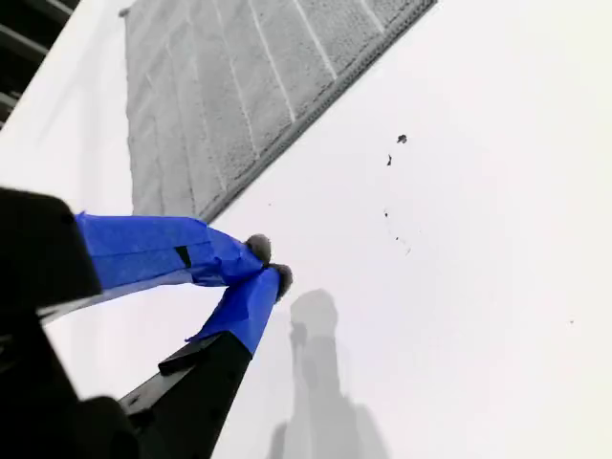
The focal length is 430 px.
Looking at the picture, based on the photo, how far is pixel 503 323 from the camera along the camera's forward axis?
115mm

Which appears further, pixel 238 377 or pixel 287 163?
pixel 287 163

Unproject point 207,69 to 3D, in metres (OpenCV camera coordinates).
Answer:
(-0.063, -0.099, 0.270)

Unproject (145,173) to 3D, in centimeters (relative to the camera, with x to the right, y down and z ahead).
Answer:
(-11.1, -3.7, 29.3)

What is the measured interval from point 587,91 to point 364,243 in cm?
7.8

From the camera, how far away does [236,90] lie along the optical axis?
238 millimetres

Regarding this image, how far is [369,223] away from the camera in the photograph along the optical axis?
0.502 ft

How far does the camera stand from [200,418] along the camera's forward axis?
8.3cm

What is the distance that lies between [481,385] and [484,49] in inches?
4.14

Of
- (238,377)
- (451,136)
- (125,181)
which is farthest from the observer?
(125,181)

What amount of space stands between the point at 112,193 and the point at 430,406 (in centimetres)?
28.5

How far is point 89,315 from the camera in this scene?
0.280m

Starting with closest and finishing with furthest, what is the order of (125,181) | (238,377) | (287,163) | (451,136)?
(238,377) → (451,136) → (287,163) → (125,181)

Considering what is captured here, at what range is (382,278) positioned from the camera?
14.3 centimetres

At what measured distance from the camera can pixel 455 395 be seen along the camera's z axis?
0.385 ft

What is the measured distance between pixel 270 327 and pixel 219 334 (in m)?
0.072

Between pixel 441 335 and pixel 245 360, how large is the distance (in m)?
0.058

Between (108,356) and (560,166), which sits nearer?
(560,166)

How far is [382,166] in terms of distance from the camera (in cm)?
15.7

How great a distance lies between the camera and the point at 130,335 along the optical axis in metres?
0.238

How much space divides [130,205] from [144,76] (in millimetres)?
118

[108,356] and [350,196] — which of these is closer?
[350,196]

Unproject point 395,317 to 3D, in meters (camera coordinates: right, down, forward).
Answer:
(0.027, 0.028, 0.136)
